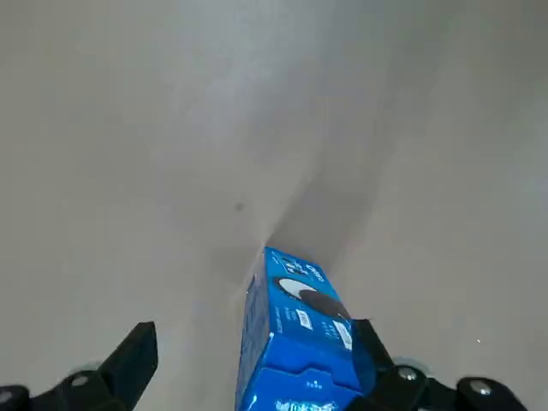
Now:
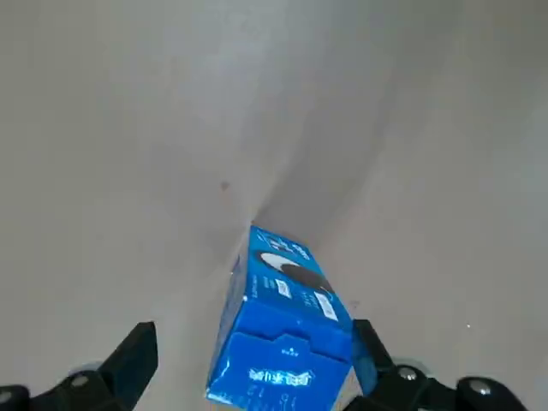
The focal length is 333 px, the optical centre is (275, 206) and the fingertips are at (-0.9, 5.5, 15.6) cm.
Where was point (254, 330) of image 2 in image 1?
[280, 364]
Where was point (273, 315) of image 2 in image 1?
[298, 349]
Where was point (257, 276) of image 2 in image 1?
[278, 307]
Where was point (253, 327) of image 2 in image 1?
[279, 362]
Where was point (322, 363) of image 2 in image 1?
[344, 394]
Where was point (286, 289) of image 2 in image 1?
[307, 321]
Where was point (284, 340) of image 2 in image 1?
[309, 374]
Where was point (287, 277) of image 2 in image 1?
[306, 305]
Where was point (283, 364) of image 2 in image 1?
[308, 396]
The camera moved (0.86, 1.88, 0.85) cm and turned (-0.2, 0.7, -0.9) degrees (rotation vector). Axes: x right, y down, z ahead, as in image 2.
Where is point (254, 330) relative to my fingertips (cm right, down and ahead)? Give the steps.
In image 1: (280, 364)
Lens distortion: small
Without the rotation = (280, 364) rotated by (0.2, -0.7, 0.9) degrees = (273, 363)
Shift in y = 363 - 330 = 33 px
Pixels from centre = 363 - 206 = 157 px
Depth = (focal length × move down - pixels from centre × move ahead) / shift = (333 × 1.88 - 157 × 0.85) / 33 = (626.04 - 133.45) / 33 = 492.59 / 33 = 14.9 cm
Right of the camera = (x - centre x) × depth / focal length = (254 - 275) × 14.9 / 333 = -0.9 cm
Down from the camera = (y - centre y) × depth / focal length = (330 - 206) × 14.9 / 333 = 5.5 cm
Offset = (right, down, depth) - fingertips = (-0.9, 5.5, 14.9) - (-0.9, 5.5, 15.6) = (0.0, 0.0, -0.7) cm
Between the fingers? yes
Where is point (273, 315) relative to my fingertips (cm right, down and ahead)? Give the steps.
In image 1: (298, 349)
Lens distortion: small
Without the rotation = (298, 349) rotated by (0.2, -0.7, 0.9) degrees = (292, 348)
Shift in y = 348 - 315 = 33 px
Pixels from centre = 348 - 206 = 142 px
Depth = (focal length × move down - pixels from centre × move ahead) / shift = (333 × 1.88 - 142 × 0.85) / 33 = (626.04 - 120.7) / 33 = 505.34 / 33 = 15.3 cm
Right of the camera = (x - centre x) × depth / focal length = (273 - 275) × 15.3 / 333 = -0.1 cm
Down from the camera = (y - centre y) × depth / focal length = (315 - 206) × 15.3 / 333 = 5.0 cm
Offset = (right, down, depth) - fingertips = (-0.1, 5.0, 15.3) - (-0.9, 5.5, 15.6) = (0.8, -0.5, -0.3) cm
Between the fingers? yes
